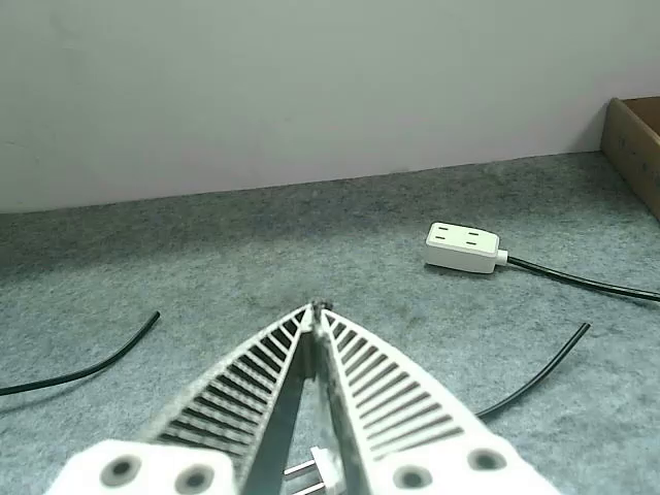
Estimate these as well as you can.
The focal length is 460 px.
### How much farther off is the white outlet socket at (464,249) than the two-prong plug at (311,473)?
approx. 0.100 m

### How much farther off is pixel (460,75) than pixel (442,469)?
approx. 0.339 m

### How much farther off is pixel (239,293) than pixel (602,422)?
approx. 0.119 m

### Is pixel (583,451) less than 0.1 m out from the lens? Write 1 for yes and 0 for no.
0

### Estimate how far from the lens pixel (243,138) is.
approx. 0.451 m

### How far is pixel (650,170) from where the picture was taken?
approx. 0.358 m

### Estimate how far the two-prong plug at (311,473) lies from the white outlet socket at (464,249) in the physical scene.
approx. 0.178 m

